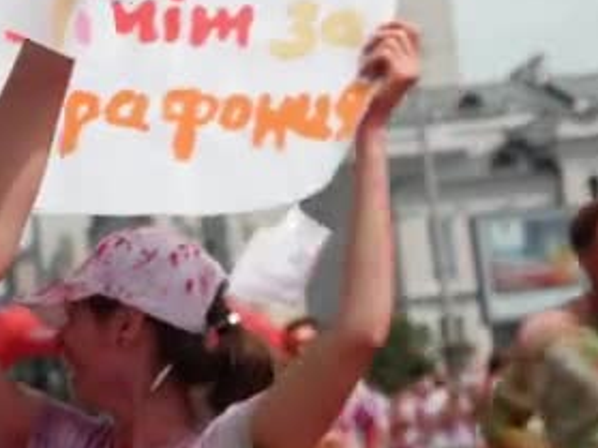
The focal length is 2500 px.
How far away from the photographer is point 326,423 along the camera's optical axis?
3.46m

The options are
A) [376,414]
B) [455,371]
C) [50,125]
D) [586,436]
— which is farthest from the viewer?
[455,371]

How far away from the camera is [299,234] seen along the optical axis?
7473 mm

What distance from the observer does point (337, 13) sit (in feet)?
13.0

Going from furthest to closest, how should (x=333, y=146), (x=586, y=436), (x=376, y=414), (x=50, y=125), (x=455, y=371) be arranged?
(x=455, y=371)
(x=376, y=414)
(x=586, y=436)
(x=333, y=146)
(x=50, y=125)

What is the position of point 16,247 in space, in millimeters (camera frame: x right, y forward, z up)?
(-299, 2646, -25)

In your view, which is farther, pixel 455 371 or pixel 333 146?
pixel 455 371

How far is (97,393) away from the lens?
398cm

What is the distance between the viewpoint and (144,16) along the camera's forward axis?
4029 mm

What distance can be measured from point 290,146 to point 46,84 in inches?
48.5

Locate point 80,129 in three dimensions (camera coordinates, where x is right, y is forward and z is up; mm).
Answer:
(-335, 3830, 144)

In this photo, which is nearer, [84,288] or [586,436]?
[84,288]

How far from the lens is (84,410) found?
418cm

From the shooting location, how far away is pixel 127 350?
398 centimetres

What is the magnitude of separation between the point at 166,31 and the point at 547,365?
7.87 ft

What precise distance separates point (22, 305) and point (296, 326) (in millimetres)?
6528

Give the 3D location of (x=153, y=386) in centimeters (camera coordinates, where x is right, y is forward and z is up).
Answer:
(-23, 397, -26)

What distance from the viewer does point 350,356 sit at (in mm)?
3410

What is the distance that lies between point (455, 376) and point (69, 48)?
61174mm

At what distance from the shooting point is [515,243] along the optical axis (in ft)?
154

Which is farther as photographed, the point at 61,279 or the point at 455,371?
the point at 455,371

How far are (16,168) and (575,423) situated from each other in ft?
11.7

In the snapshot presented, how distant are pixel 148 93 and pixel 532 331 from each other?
8.22ft
